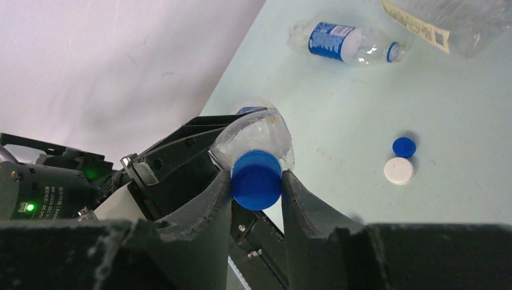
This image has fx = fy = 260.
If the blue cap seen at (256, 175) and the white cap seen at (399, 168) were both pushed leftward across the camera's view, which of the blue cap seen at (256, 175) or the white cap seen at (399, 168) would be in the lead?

the blue cap

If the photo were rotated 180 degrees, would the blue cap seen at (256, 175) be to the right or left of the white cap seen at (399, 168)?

right

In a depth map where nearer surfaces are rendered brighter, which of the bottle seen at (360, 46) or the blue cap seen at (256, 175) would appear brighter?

the blue cap

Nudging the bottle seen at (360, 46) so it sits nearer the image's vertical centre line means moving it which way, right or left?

left

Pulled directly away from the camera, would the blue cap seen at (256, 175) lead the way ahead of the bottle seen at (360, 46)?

no

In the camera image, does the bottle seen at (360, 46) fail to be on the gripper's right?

no

